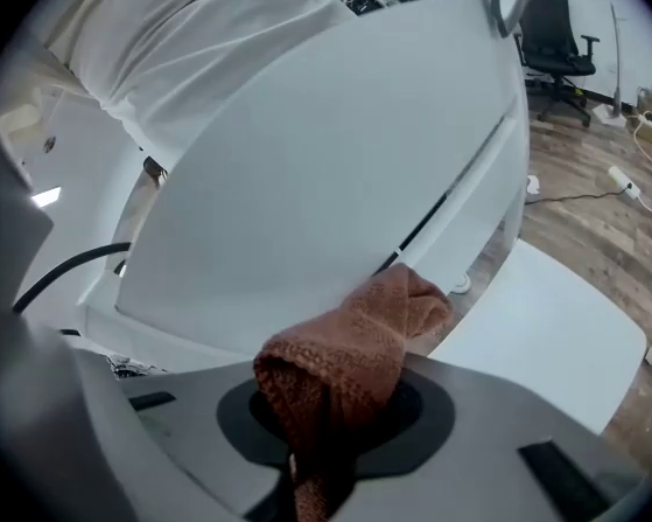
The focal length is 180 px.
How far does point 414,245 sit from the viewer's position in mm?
114

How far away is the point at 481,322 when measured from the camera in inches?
10.03

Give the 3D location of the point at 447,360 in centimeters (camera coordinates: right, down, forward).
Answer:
(23.2, 19.9, 27.3)

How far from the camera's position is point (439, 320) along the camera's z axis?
10.3 cm

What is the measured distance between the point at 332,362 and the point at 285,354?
0.059 feet

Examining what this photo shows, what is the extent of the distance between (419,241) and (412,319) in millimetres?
54

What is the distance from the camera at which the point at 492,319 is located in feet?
0.790

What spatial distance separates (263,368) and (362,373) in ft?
0.127

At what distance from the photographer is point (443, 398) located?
0.149 ft

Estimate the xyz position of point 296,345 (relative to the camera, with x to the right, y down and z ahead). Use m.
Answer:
(-0.012, 0.032, 0.064)

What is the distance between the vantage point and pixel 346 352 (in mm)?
64

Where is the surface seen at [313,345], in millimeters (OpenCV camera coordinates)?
(-5, 32, 64)

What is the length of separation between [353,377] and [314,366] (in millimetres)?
16

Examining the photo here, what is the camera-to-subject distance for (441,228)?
0.109 metres

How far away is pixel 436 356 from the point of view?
288 mm

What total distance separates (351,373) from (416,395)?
0.088 feet

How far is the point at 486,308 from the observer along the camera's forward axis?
0.836 feet

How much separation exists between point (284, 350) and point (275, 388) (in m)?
0.017
